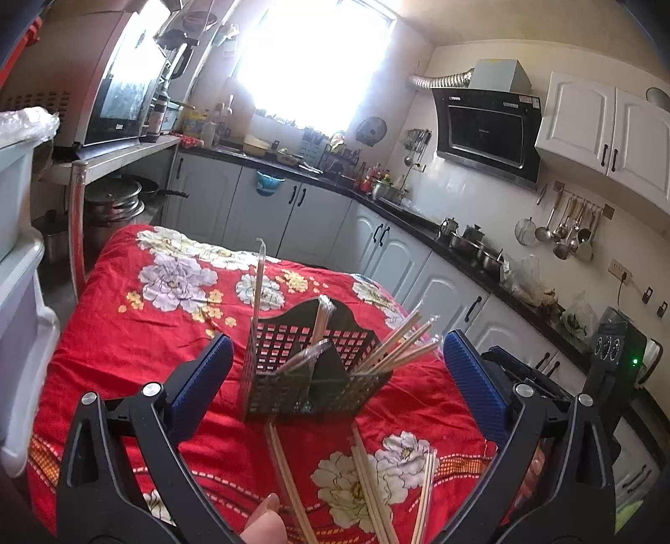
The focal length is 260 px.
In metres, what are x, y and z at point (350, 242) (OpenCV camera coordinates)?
(0.113, -0.171, 1.814)

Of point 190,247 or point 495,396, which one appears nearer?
point 495,396

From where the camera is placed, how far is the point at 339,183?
202.5 centimetres

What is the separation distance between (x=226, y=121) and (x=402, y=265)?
5.353ft

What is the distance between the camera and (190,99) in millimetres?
1372

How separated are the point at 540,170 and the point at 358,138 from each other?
1567 mm

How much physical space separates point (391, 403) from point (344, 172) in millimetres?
2054

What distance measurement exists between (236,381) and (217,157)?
1384 mm

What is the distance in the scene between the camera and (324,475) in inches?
9.26

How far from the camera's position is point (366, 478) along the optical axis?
0.244 metres

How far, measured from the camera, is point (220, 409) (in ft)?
0.879

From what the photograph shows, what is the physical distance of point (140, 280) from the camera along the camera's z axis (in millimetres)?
385

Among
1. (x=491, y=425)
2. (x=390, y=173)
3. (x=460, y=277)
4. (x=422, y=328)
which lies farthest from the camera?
(x=390, y=173)

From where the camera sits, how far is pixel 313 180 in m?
1.649

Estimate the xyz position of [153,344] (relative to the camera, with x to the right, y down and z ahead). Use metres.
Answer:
(-0.265, 0.113, 0.298)

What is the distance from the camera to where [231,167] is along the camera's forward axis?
1376 millimetres

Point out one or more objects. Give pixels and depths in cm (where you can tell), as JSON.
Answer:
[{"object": "red floral tablecloth", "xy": [138, 335], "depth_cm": 29.7}, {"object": "black mesh utensil caddy", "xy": [318, 377]}]

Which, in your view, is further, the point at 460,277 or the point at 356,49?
the point at 356,49
